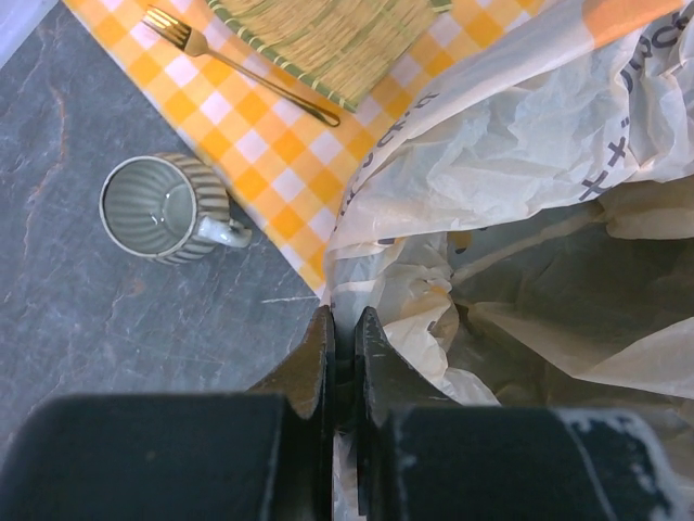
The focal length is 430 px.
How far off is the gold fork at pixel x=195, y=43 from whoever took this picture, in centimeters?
41 cm
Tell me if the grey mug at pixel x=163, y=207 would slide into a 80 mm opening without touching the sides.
no
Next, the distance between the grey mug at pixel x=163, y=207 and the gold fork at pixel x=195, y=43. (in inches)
6 in
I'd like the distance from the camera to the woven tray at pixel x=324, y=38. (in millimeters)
386 mm
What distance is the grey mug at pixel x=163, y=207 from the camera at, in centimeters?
42 cm
